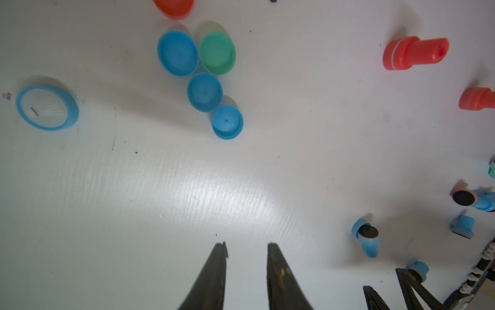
Input: What is the depth value of the green cap near (217, 53)? Answer in centimetres. Format: JSON
Output: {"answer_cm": 12.6}
Input: What is the Euclidean distance between the blue cap near (178, 52) and the green cap near (217, 53)? Answer in centimetres. Format: JSON
Output: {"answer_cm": 2.7}
Input: Jaw opening for the green cap near (217, 53)? Answer in centimetres. Format: JSON
Output: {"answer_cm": 2.6}
Input: How far is the blue cap near (178, 52) from me, looking through this camera? Answer in centimetres. Format: JSON
Output: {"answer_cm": 12.0}
